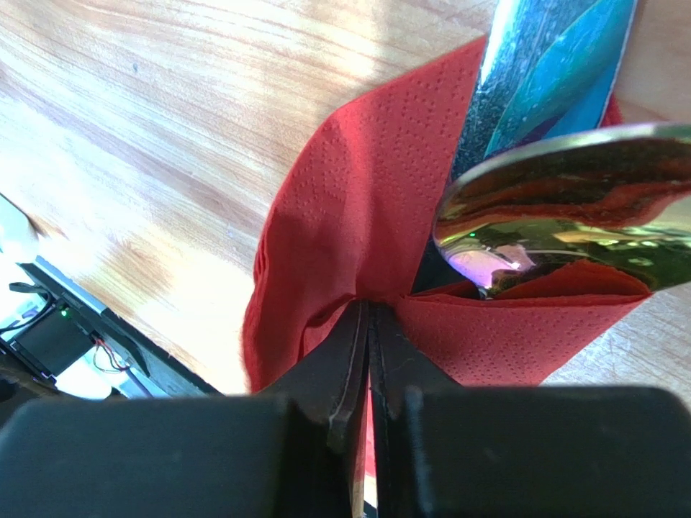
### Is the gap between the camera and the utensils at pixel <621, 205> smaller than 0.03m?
Nope.

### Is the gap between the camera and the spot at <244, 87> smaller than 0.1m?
Nope.

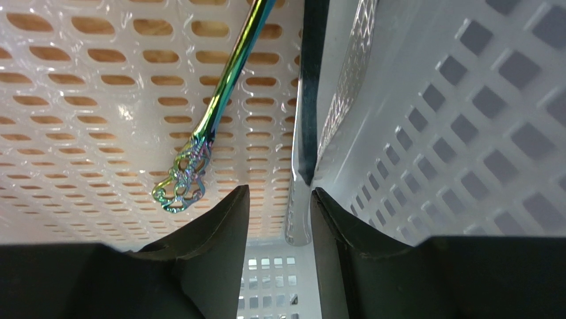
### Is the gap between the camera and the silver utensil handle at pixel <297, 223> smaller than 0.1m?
Nope.

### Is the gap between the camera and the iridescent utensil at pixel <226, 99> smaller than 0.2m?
Yep.

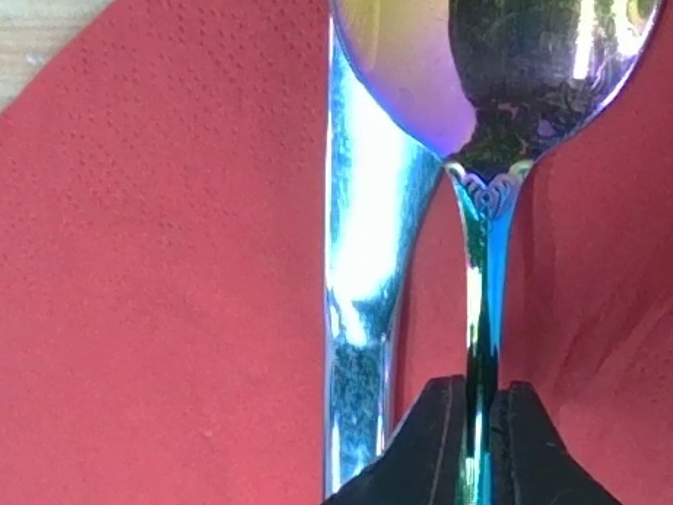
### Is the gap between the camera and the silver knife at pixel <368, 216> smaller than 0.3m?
Yep.

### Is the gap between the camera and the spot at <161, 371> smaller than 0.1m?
Nope.

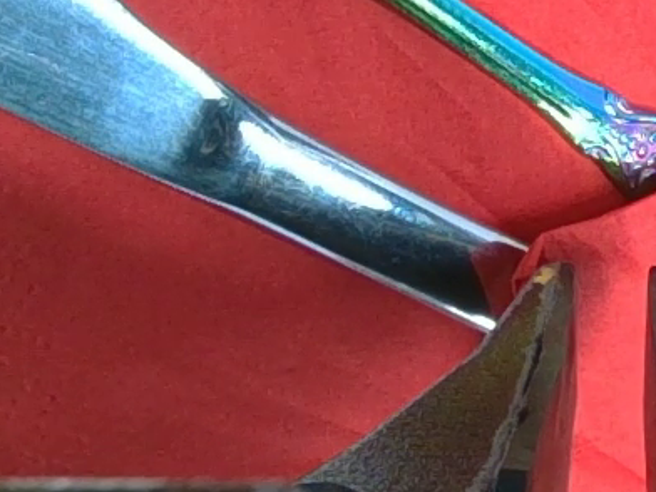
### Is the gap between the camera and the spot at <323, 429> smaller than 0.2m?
Yep.

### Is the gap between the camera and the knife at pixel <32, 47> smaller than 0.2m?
Yep.

